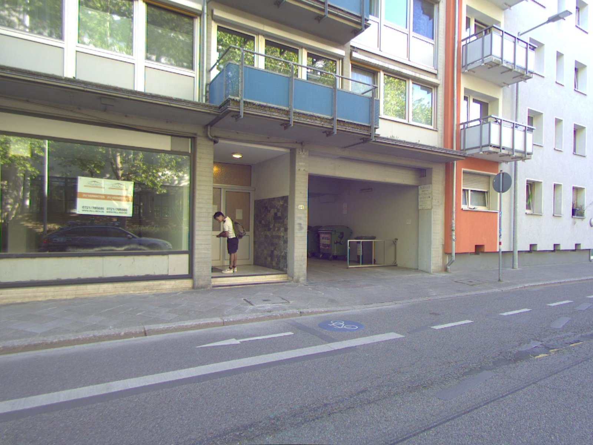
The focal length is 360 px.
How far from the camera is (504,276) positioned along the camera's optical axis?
37.3 ft

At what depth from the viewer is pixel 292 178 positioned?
31.1ft

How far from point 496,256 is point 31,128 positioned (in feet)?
49.0

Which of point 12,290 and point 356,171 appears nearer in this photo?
point 12,290

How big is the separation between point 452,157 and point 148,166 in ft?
30.6

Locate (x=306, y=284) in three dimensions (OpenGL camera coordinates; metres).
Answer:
(0.24, -1.46, -8.87)

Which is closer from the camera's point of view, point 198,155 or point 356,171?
point 198,155

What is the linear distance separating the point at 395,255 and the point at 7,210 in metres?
12.6

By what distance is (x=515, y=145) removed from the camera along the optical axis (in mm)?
12446

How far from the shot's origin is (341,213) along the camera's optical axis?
648 inches

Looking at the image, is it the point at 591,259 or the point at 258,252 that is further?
the point at 591,259

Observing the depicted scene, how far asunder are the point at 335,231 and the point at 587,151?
42.8 ft

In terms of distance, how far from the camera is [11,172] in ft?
34.8

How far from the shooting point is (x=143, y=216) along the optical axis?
47.8 feet

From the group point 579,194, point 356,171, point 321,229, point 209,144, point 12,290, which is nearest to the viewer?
point 12,290

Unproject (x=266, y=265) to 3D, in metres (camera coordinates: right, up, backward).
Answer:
(-0.87, -1.19, -10.59)

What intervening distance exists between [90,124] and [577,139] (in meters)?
20.2

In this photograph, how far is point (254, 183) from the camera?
37.8ft

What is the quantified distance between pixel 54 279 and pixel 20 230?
17.5 ft

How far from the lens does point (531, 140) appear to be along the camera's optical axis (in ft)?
51.0

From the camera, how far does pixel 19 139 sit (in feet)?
22.5

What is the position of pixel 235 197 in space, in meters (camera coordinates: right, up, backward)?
(-1.90, 0.76, -11.33)

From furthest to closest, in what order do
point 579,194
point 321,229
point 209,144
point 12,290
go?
point 579,194
point 321,229
point 209,144
point 12,290
